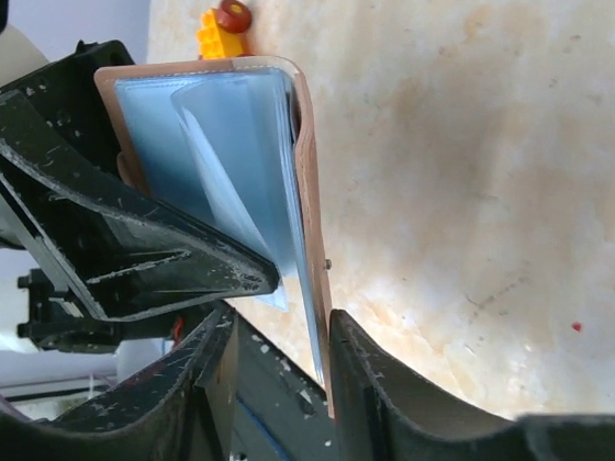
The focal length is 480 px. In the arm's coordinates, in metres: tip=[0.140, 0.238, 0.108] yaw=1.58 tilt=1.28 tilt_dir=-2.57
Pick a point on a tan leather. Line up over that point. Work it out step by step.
Tan leather: at (110, 74)
Going straight down, the gripper lands at: (486, 311)
Offset right in the picture ≈ -0.049 m
Offset up in the picture ≈ 0.087 m
Picture right, in the arm's axes = (cos(yaw), sin(yaw)) = (cos(1.58), sin(1.58)) = (-0.009, 1.000)
Picture up, in the arm's axes = (-sin(yaw), cos(yaw)) = (-1.000, -0.009)
Move = offset right * picture right + offset up * picture up = -0.049 * (-0.009, 1.000) + 0.087 * (-1.000, -0.009) = (-0.087, -0.050) m
Goal = tip + move = (0.140, 0.238) + (-0.087, -0.050) = (0.053, 0.188) m
Distance to move = sqrt((-0.087)^2 + (-0.050)^2) = 0.100 m
Lined up before moving (within 0.02 m)? 0.100 >= 0.02, so no
